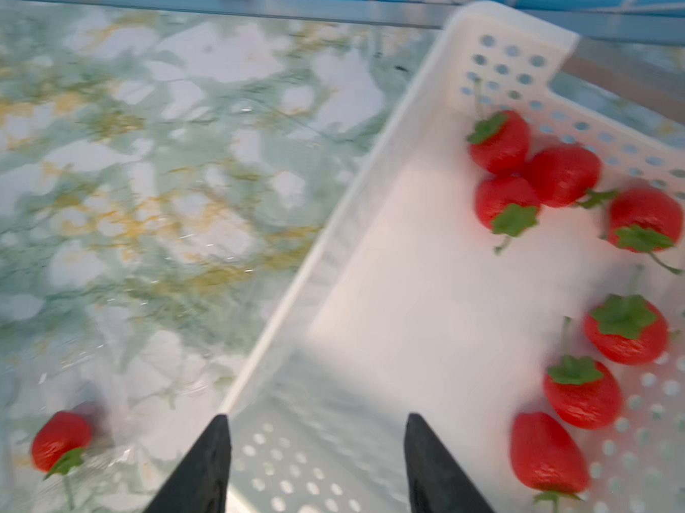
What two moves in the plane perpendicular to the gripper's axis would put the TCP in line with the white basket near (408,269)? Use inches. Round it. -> 3 inches to the right and 2 inches down
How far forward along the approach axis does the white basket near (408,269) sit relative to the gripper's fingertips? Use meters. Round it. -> About 0.16 meters
